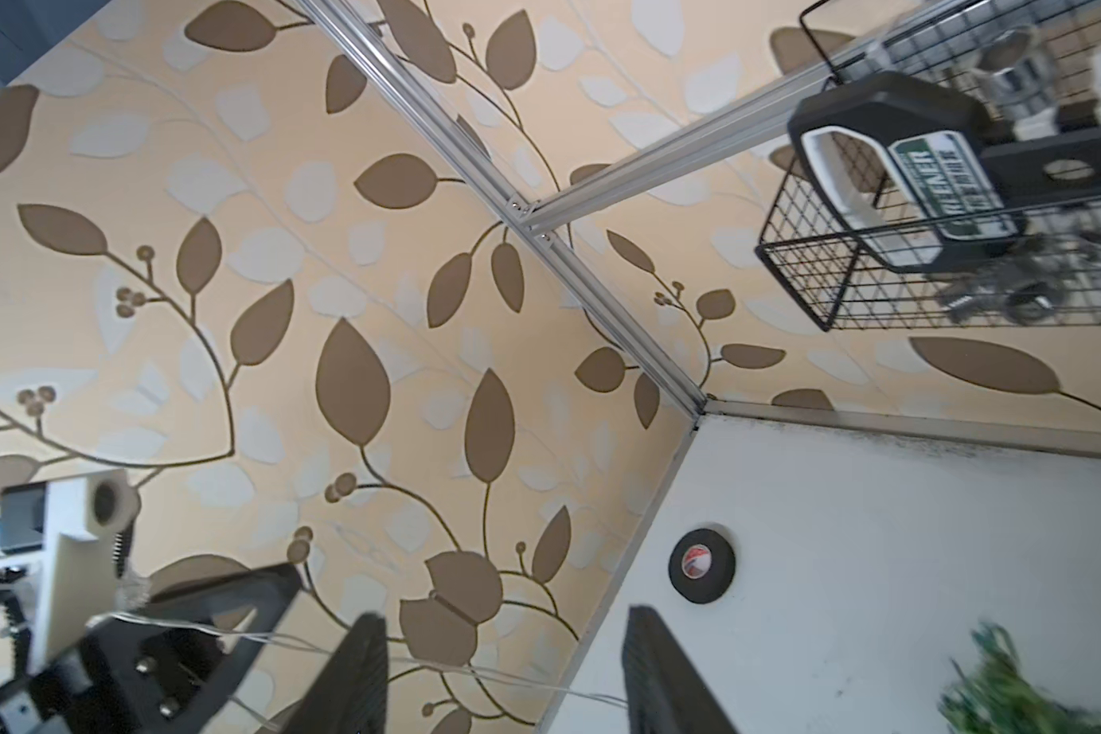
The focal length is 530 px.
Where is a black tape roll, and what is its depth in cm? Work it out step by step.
Pixel: (700, 564)
Opposite edges: (684, 597), (721, 534)
Span in pixels = sqrt((721 - 684)^2 + (597 - 534)^2) = 73 px
Physical span ≈ 9.1 cm
Depth = focal length * physical span / span in pixels = 530 * 9.1 / 73 = 66.1 cm
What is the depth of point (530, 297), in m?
0.814
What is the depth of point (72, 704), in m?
0.243
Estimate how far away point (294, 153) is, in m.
0.681
